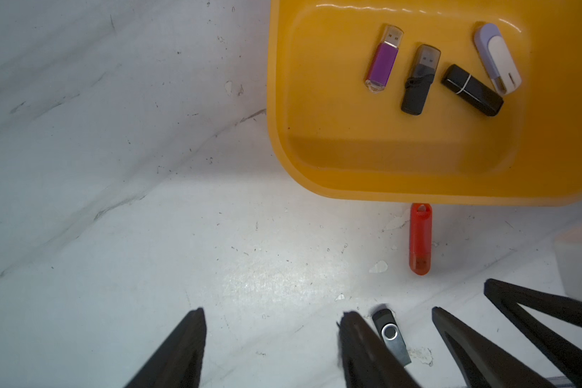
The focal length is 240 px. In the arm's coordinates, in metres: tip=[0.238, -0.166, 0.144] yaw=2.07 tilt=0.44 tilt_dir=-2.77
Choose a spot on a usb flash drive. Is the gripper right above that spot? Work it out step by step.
Usb flash drive: at (427, 57)
Where the gripper would land: (268, 242)
Offset right in the picture: about 0.136 m
Offset up in the picture: about 0.151 m
Picture right, in the arm's axes = (cos(yaw), sin(yaw)) = (cos(2.07), sin(2.07)) = (-0.479, 0.878)
Picture up, in the arm's axes = (-sin(yaw), cos(yaw)) = (-0.878, -0.479)
Move = offset right * picture right + offset up * picture up = 0.136 * (-0.479, 0.878) + 0.151 * (-0.878, -0.479) = (-0.198, 0.047) m
New position = tip + move = (0.238, -0.166) + (-0.198, 0.047) = (0.040, -0.119) m
Distance to move = sqrt((-0.198)^2 + 0.047^2) = 0.204 m
Lined up (within 0.02 m)? 0.204 >= 0.02, so no
